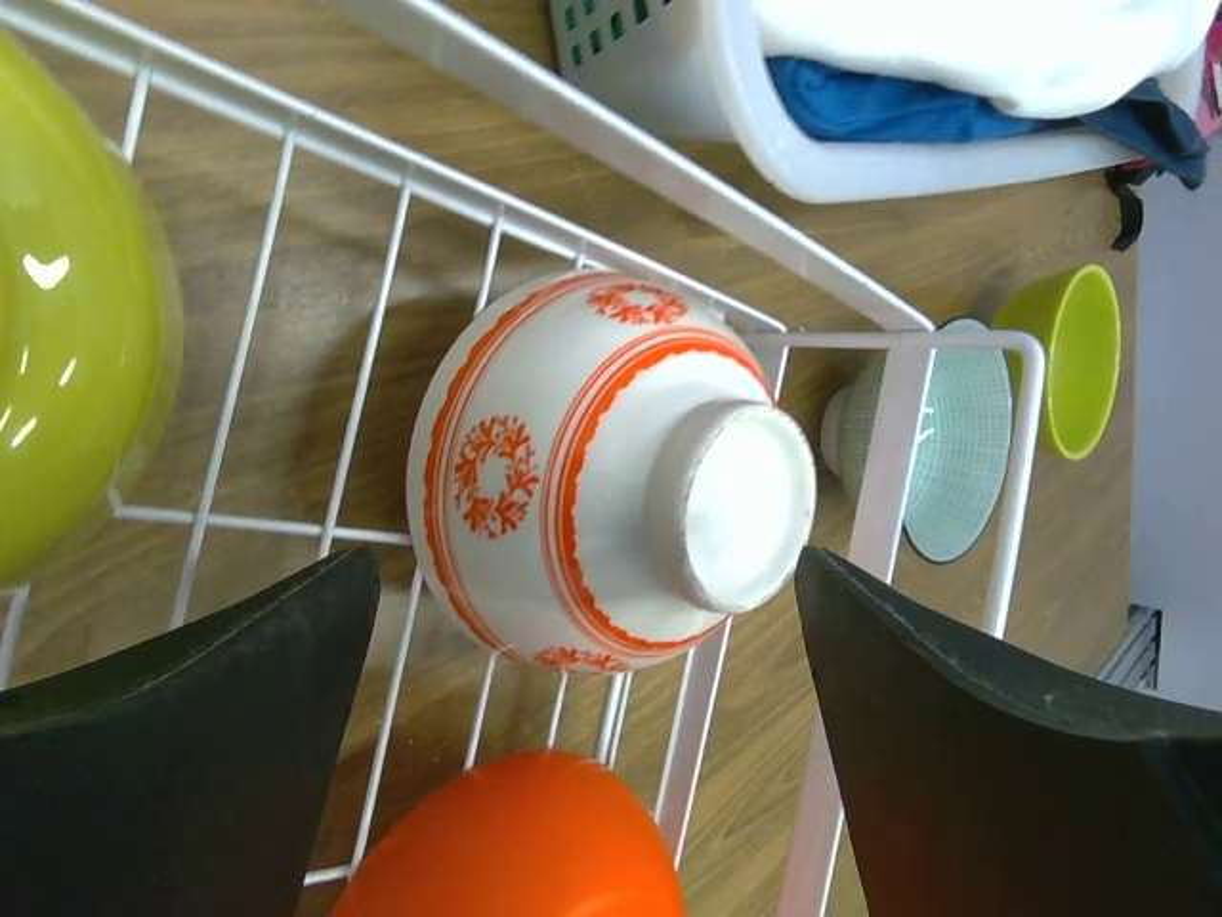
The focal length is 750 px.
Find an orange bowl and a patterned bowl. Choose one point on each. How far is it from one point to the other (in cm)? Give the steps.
Orange bowl: pixel (518, 841), depth ≈ 18.3 cm
Patterned bowl: pixel (602, 469), depth ≈ 15.8 cm
Offset in the image plane ≈ 9.4 cm
Depth offset = 18.3 - 15.8 = 2.5 cm
Distance = sqrt(offset in the image plane^2 + depth offset^2) = sqrt(9.4^2 + 2.5^2) = 9.7 cm
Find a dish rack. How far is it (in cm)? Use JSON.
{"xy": [898, 348], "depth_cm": 21.5}
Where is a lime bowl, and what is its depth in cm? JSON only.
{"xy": [67, 308], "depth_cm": 9.7}
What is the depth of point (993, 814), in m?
0.071
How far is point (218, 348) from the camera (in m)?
0.192
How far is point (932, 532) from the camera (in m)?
0.359
